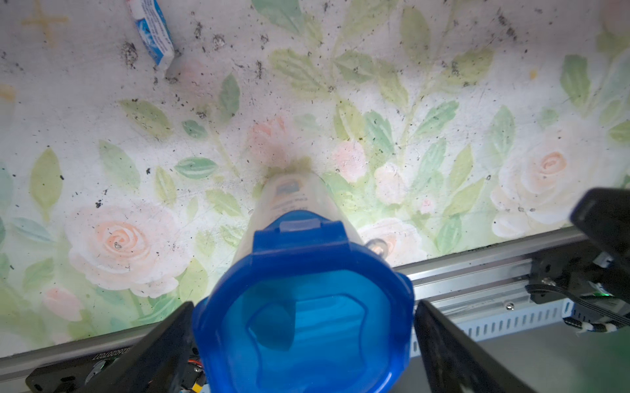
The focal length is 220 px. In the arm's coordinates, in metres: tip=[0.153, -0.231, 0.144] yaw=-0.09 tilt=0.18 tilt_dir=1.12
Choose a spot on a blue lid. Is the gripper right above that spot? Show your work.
Blue lid: at (333, 320)
Spot straight below the gripper: (308, 315)
Error right in the picture ≈ 0.008 m
Error up in the picture ≈ 0.008 m (as if seen from straight overhead; perspective puts the point's pixel below the landing spot)
Picture right, in the arm's axes = (cos(yaw), sin(yaw)) = (cos(-0.09), sin(-0.09)) = (0.996, -0.090)
Picture up, in the arm's axes = (-sin(yaw), cos(yaw)) = (0.090, 0.996)
Move = error right × picture right + error up × picture up = 0.008 × (0.996, -0.090) + 0.008 × (0.090, 0.996) = (0.009, 0.007) m
New position = tip + move = (0.153, -0.231) + (0.009, 0.007) = (0.162, -0.224) m
Distance to move = √(0.009² + 0.007²) = 0.011 m
Lined up (within 0.02 m)? 0.011 < 0.02, so yes
